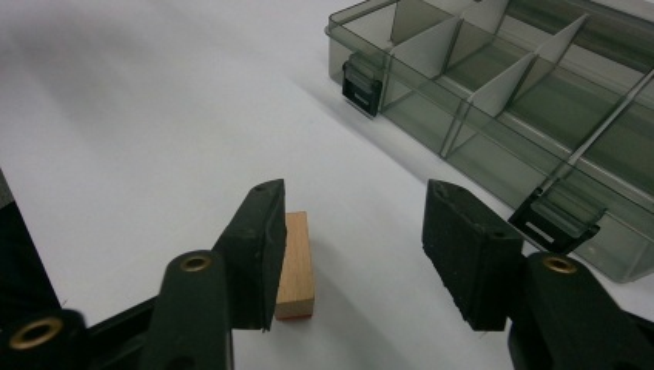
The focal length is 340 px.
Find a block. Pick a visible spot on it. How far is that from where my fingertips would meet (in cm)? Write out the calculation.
Where the fingertips would meet: at (353, 204), depth ~ 11.2 cm
Block: at (295, 267), depth ~ 12.0 cm
Forward = object depth - fingertip depth = 12.0 - 11.2 = 0.8 cm
Right of the fingertips ~ -2.0 cm
Down from the fingertips ~ 2.3 cm
Total distance = sqrt(forward**2 + right**2 + down**2) = sqrt(0.8**2 + (-2.0)**2 + 2.3**2) = 3.2 cm
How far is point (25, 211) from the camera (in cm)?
16.0
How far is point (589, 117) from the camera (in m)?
0.174
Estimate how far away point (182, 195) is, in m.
0.168
